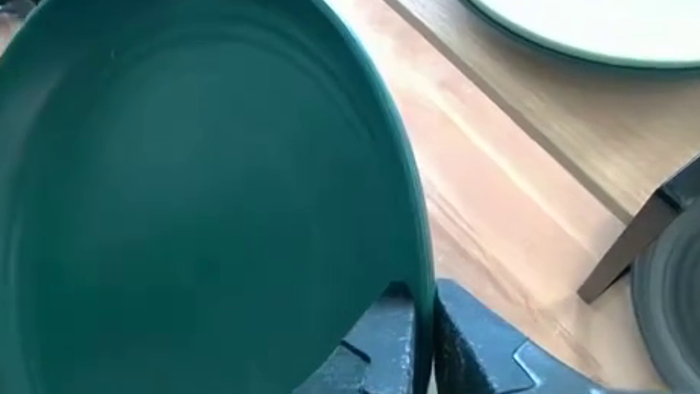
What is the depth value of pixel column 649, row 350 in inches? Digits only.
Answer: 11.0
please estimate depth for pixel column 593, row 144
I need it in inches. Digits only.
Answer: 8.1
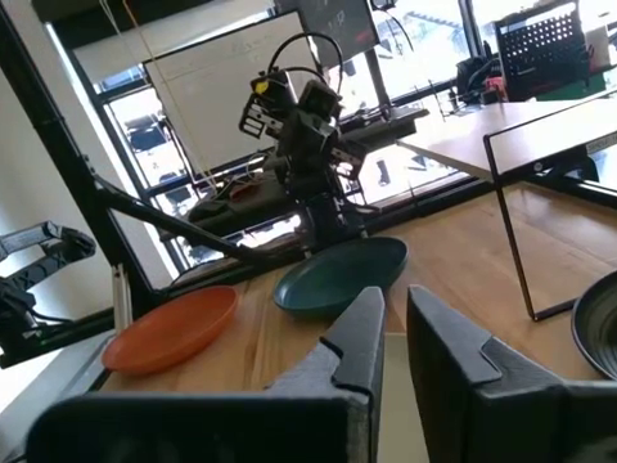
What is the depth value of pixel column 441, row 48 in inches? Digits only.
Answer: 120.3
please estimate depth for pixel column 306, row 279
I need it in inches. Digits only.
Answer: 25.2
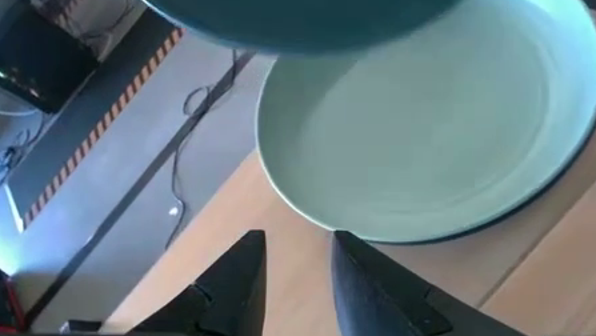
What is the depth value of pixel column 246, row 290 in inches? Digits only.
Answer: 2.8
please estimate depth for pixel column 19, row 322
I need it in inches. Digits only.
Answer: 74.5
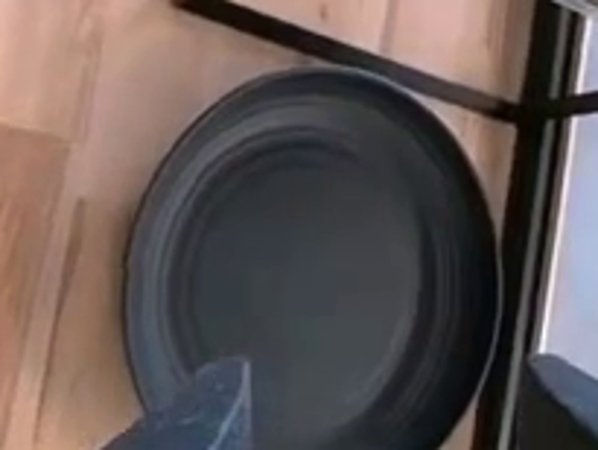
What is the depth value of pixel column 191, row 431 in inches? Digits only.
Answer: 3.3
please estimate depth for pixel column 51, row 428
I need it in inches. Digits only.
Answer: 14.9
